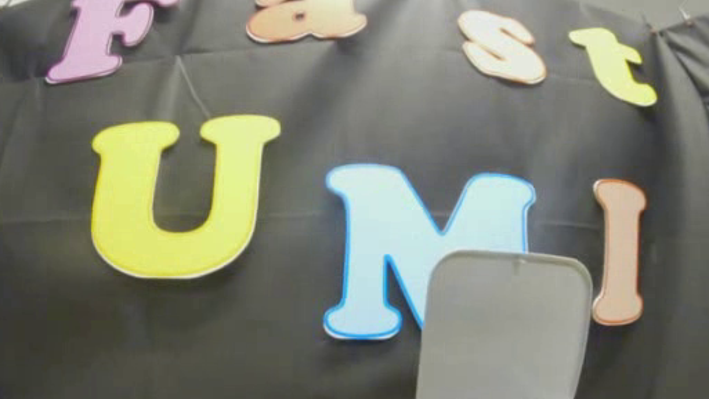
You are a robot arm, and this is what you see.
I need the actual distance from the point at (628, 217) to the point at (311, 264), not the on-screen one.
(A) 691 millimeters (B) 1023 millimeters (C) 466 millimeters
A
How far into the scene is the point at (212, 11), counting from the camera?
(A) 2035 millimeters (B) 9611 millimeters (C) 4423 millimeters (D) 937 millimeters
D
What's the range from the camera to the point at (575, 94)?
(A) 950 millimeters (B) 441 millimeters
A
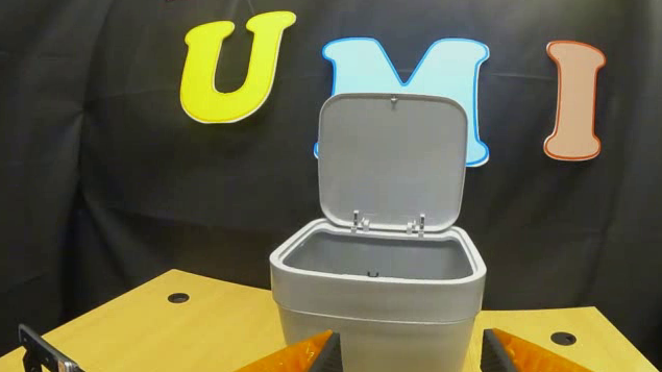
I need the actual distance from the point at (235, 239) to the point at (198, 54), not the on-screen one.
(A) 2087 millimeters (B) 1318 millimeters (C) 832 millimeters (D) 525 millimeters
D
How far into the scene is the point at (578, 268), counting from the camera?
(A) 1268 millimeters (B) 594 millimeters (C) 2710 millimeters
B
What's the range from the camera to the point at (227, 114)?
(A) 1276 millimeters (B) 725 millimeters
B
